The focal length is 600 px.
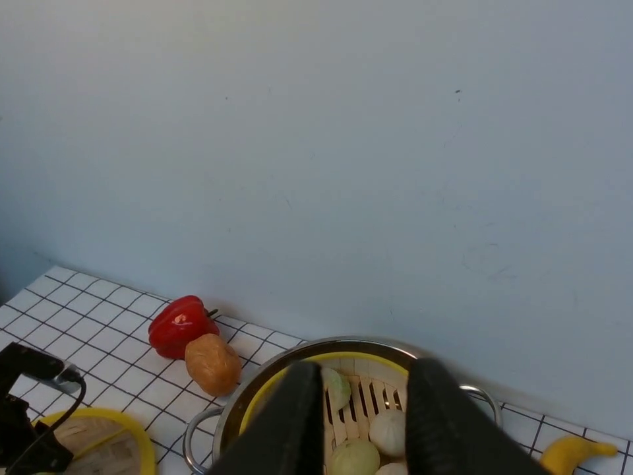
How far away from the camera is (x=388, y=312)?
0.750m

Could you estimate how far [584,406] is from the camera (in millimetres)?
679

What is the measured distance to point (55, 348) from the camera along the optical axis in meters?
0.922

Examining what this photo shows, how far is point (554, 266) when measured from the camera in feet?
1.955

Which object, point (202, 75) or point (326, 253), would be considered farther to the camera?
point (326, 253)

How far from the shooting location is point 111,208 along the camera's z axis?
91.2 cm

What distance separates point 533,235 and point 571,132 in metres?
0.117

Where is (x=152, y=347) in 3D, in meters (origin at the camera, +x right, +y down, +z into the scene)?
(-0.228, 0.153, 0.844)

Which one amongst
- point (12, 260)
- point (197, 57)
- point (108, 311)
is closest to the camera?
point (197, 57)

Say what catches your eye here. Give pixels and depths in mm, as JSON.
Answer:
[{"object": "pot", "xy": [225, 422], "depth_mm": 676}, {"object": "steamer", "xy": [363, 396], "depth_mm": 679}]

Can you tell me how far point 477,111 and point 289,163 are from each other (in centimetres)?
23.2

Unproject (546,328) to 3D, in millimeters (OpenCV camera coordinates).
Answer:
(252, 100, 644)

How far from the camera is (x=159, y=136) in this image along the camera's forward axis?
0.770 metres

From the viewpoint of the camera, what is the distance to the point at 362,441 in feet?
1.967

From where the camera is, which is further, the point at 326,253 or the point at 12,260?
the point at 12,260

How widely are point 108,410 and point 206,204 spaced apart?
29.3 cm

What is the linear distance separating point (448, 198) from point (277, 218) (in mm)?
231

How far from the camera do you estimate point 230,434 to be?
66.6cm
